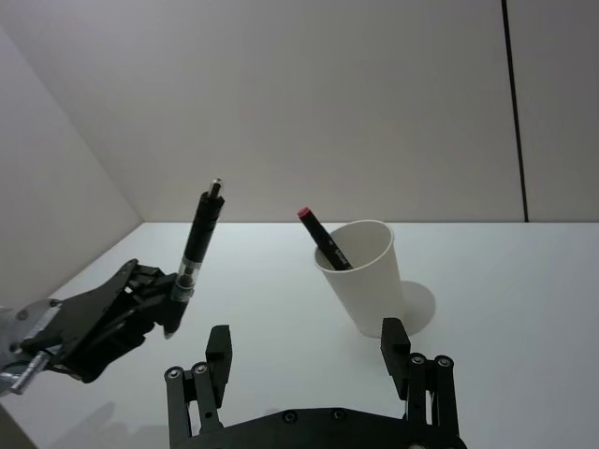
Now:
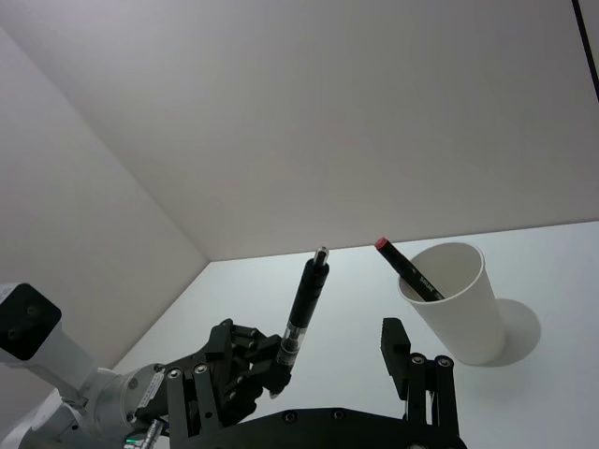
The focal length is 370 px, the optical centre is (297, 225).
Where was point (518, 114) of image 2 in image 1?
[446, 111]
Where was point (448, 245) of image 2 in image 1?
[366, 222]
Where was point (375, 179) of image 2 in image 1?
[313, 155]
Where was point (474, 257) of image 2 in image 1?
[384, 234]
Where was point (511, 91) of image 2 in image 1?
[442, 88]
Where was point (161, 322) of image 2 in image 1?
[81, 276]
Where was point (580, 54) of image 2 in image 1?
[500, 64]
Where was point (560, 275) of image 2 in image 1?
[459, 263]
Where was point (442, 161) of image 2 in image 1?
[375, 146]
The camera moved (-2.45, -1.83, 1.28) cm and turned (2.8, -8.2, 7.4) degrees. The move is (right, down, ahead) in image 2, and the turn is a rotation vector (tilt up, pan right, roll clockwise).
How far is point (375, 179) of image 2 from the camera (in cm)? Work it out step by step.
Same point in image 1: (313, 155)
Lens distortion: small
With the camera's turn undone = (313, 155) rotated by (-2.8, 8.2, -7.4) degrees = (358, 168)
Disparity in x = 358 - 375 = -17 px
Pixels from centre = 358 - 297 = 61 px
Depth = (focal length · move right - pixels from centre · move ahead) / disparity = (370 · (-2.45) - 61 · 1.28) / (-17) = (-906.5 - 78.08) / (-17) = -984.58 / (-17) = 57.9 cm
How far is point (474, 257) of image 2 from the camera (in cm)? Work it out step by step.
Same point in image 1: (384, 234)
Lens distortion: small
With the camera's turn undone = (384, 234) rotated by (-2.8, 8.2, -7.4) degrees = (444, 238)
Disparity in x = 444 - 474 = -30 px
Pixels from centre = 444 - 297 = 147 px
Depth = (focal length · move right - pixels from centre · move ahead) / disparity = (370 · (-2.45) - 147 · 1.28) / (-30) = (-906.5 - 188.16) / (-30) = -1094.66 / (-30) = 36.5 cm
